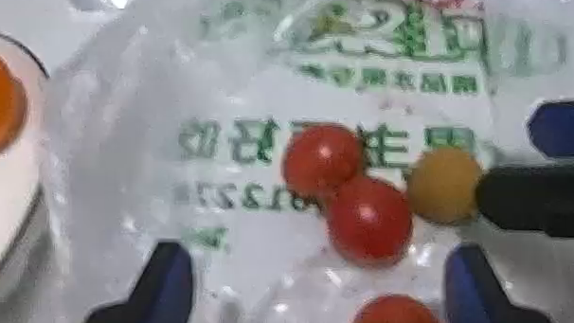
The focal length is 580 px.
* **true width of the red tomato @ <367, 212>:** 1 inch
